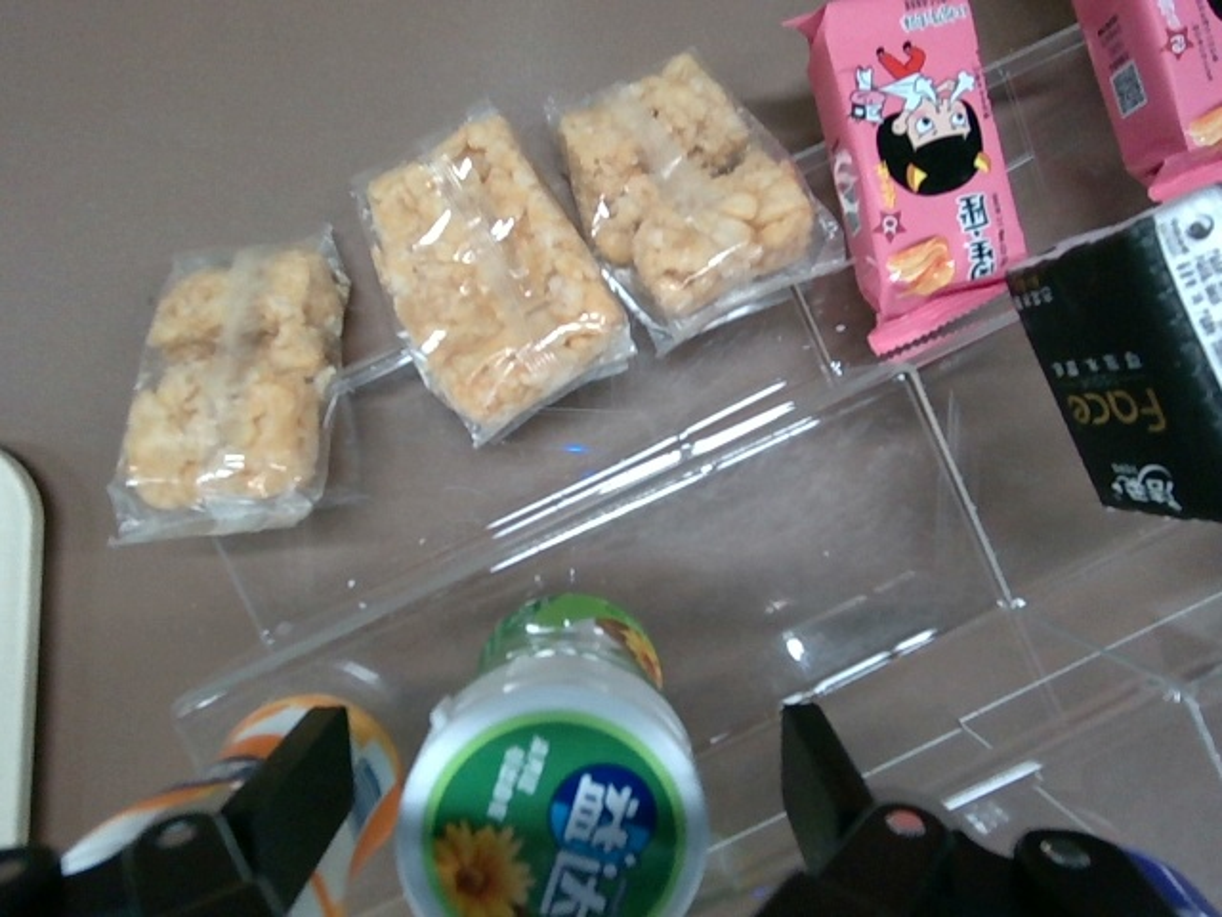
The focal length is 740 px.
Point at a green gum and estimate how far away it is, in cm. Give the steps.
Location: (554, 812)
Endpoints: (417, 756), (692, 756)
Size in the image = 692 - 417 = 275 px
True size: about 4.8 cm
Distance from the camera = focal length * true size / size in the image = 740 * 4.8 / 275 = 12.9 cm
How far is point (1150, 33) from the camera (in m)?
0.234
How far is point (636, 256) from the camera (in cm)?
25.0
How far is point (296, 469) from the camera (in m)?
0.239
